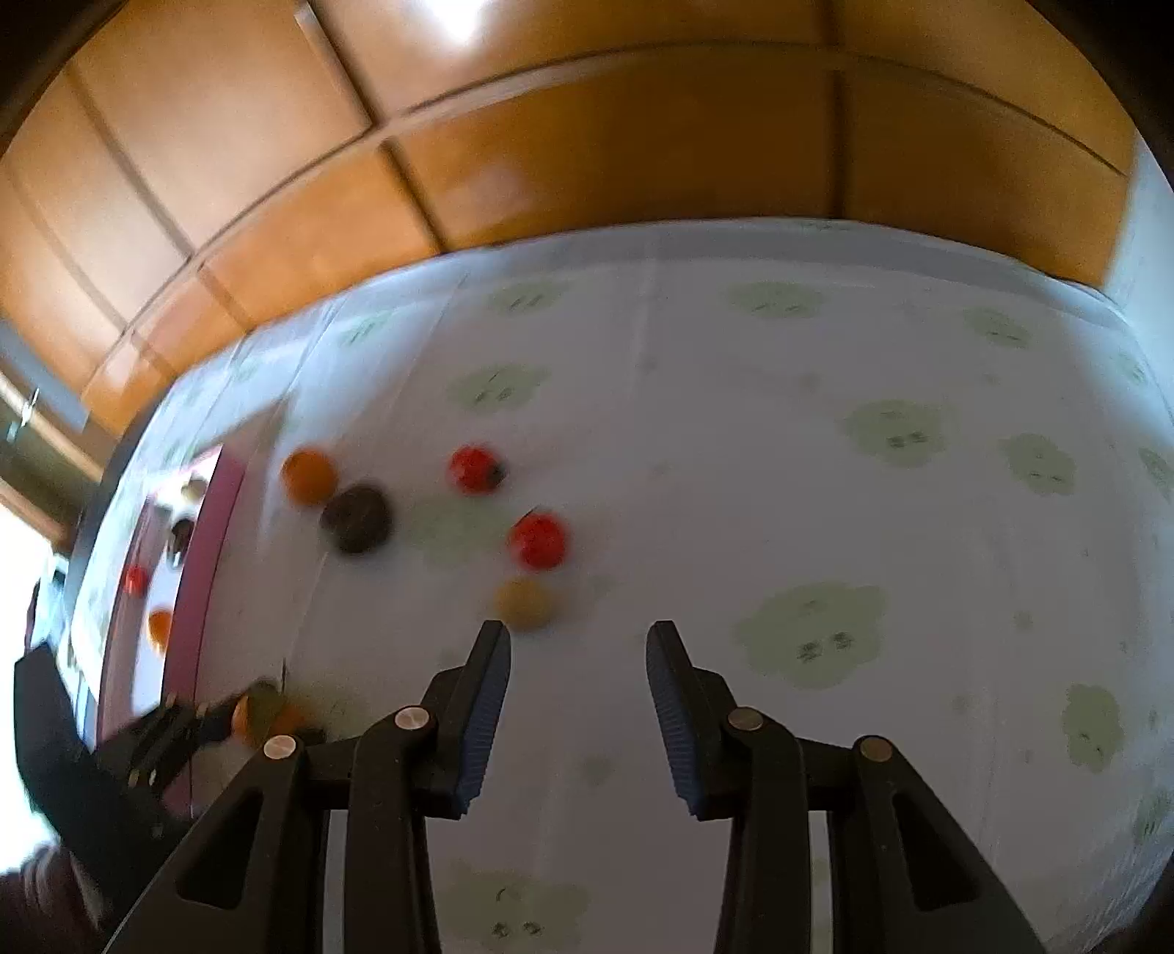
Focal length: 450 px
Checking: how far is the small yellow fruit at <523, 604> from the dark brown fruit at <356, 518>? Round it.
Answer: Best guess: 11 cm.
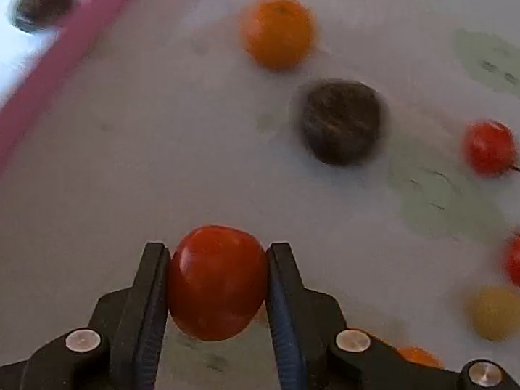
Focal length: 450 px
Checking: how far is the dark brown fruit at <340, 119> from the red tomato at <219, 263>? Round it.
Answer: Best guess: 11 cm.
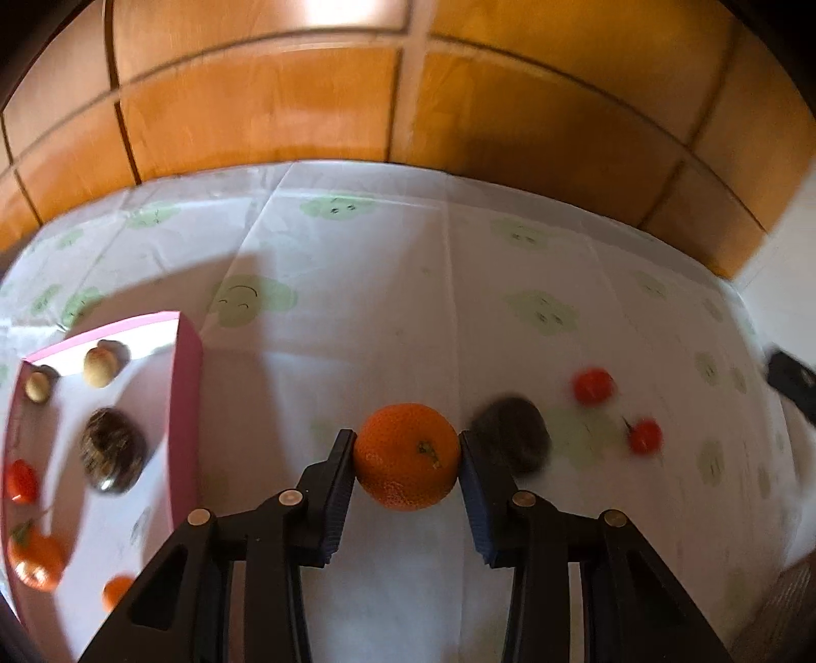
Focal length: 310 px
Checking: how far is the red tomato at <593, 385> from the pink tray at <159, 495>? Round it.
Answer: Best guess: 25 cm.
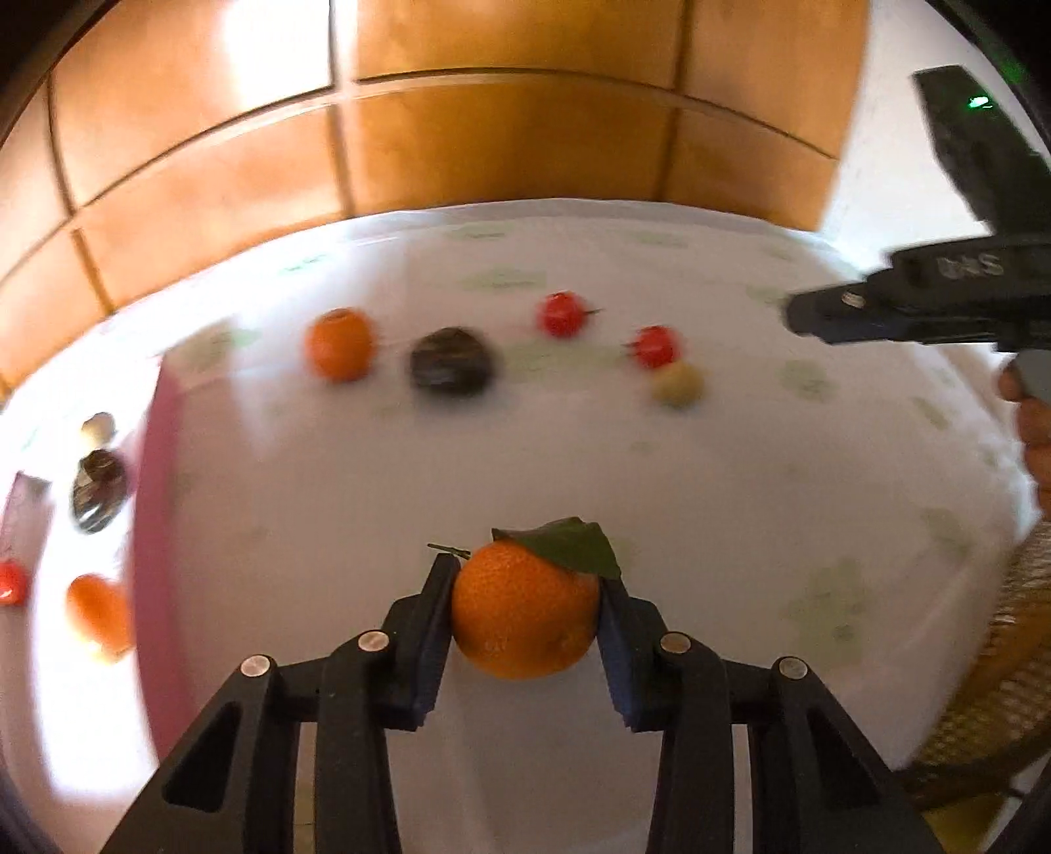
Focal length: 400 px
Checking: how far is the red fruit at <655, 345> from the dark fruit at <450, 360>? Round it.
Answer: Best guess: 11 cm.
